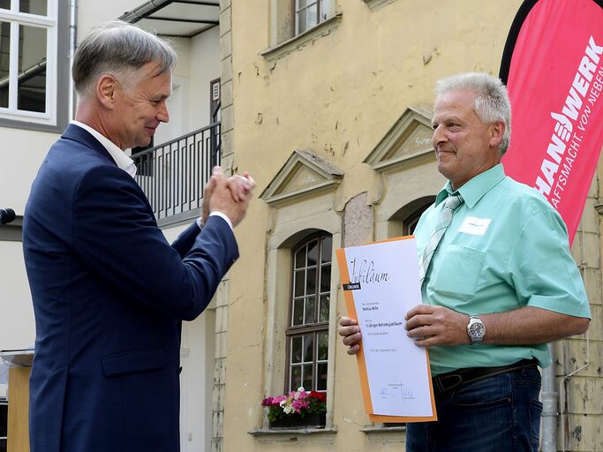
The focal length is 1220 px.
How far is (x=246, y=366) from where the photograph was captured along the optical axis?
14.5 metres

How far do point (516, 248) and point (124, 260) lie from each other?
1404mm

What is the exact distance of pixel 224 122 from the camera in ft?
51.4

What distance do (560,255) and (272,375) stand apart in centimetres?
1024

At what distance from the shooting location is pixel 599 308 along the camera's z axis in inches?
387

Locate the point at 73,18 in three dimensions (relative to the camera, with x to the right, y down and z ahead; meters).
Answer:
(-3.89, -3.55, 20.85)

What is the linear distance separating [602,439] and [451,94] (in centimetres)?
614

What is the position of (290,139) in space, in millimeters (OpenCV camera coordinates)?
(-132, -992, 14063)

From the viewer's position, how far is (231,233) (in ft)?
10.7

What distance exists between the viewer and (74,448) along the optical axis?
9.86ft

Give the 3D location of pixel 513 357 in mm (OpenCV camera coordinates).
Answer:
(664, 411, 3819)

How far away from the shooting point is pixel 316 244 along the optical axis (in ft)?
45.8

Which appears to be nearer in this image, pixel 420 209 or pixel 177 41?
pixel 420 209

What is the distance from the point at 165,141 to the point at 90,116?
702 inches

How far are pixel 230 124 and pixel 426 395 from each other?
11923 millimetres

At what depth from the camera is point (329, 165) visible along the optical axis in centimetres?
1321

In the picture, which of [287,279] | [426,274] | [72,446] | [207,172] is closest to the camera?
[72,446]

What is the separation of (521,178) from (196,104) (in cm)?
1316

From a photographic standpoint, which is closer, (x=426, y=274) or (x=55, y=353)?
(x=55, y=353)

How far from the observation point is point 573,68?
8590 millimetres

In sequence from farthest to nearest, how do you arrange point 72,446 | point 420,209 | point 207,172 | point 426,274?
1. point 207,172
2. point 420,209
3. point 426,274
4. point 72,446

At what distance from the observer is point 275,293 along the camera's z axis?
14071 millimetres

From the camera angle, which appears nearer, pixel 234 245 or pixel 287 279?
pixel 234 245
